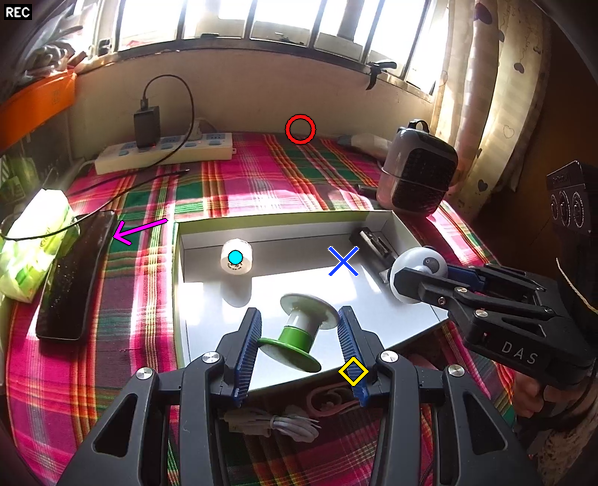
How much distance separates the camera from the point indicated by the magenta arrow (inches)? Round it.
8 inches.
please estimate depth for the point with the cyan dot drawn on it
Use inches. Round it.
I'd estimate 7 inches.
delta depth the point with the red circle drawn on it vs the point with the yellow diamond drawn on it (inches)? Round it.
About 16 inches.
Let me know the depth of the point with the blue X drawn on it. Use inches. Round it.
It's about 9 inches away.
